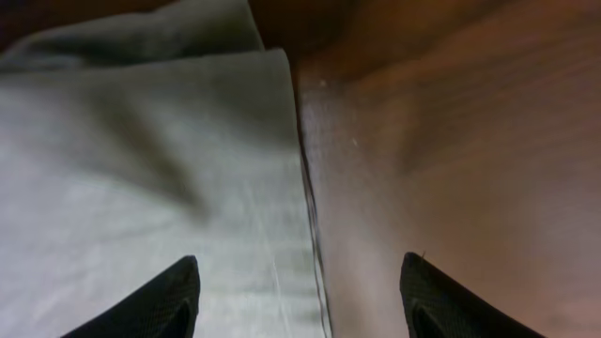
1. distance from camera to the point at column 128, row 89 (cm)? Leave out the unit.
9.1
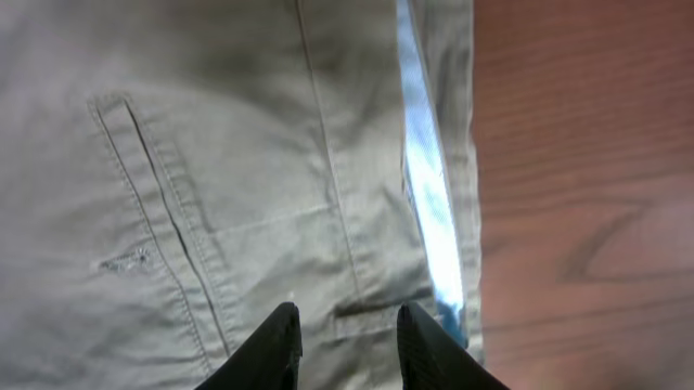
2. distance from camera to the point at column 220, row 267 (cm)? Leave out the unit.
19.0
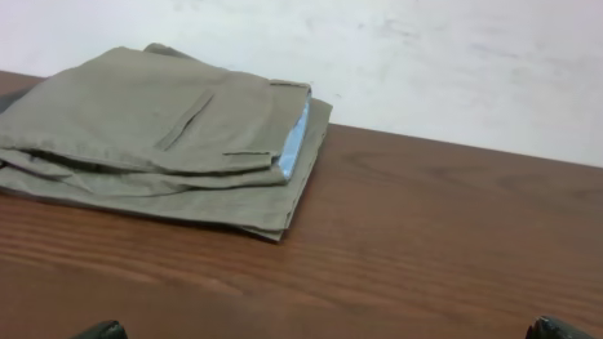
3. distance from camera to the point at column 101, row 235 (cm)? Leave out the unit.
35.5
